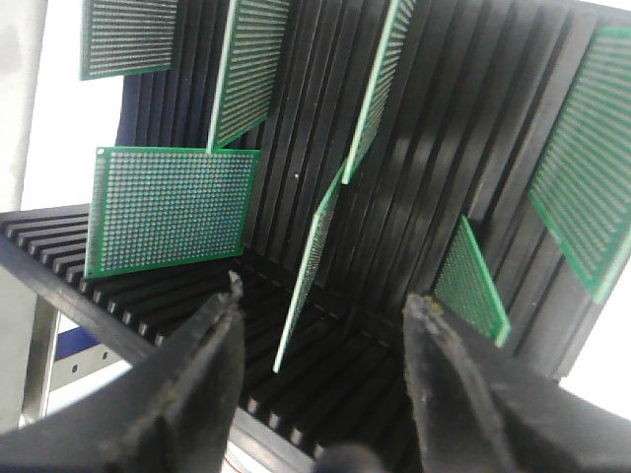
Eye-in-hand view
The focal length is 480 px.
* **depth of the point at <545, 335>:** 186mm.
* **estimated 3D distance, the point at <151, 184> to the point at <502, 153>:** 141mm.
* **nearest to cam (the point at <502, 153>|the point at <93, 396>):** The point at <93, 396>.
* **the point at <151, 184> observed depth:** 205mm.
* **distance from the point at <545, 335> to the point at <93, 396>:** 167mm.
* **the point at <307, 219> camera depth:** 231mm.
* **the point at <509, 300> camera range:** 191mm.
